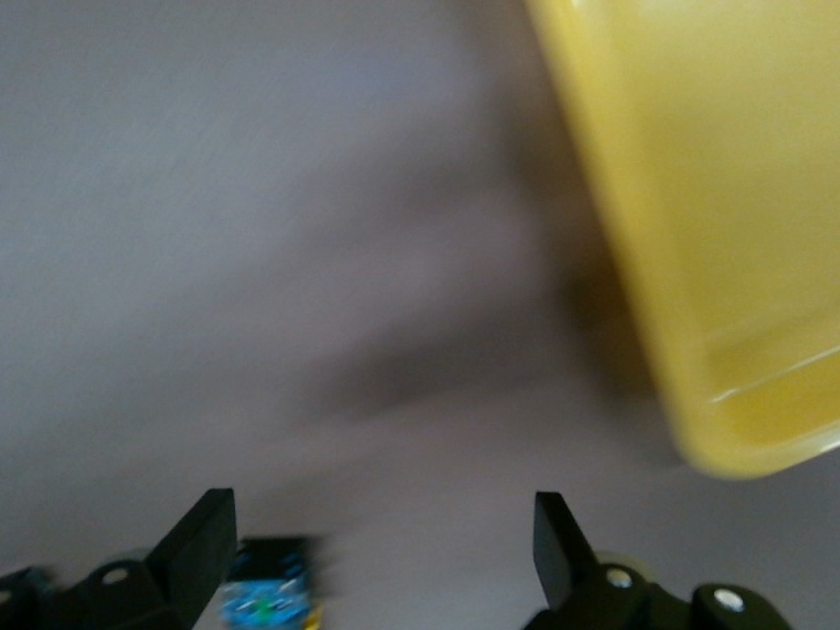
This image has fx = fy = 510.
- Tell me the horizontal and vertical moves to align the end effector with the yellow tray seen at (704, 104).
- 122 millimeters right, 139 millimeters up.
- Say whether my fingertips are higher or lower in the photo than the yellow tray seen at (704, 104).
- Lower.
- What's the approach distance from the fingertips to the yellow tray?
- 49 millimeters.
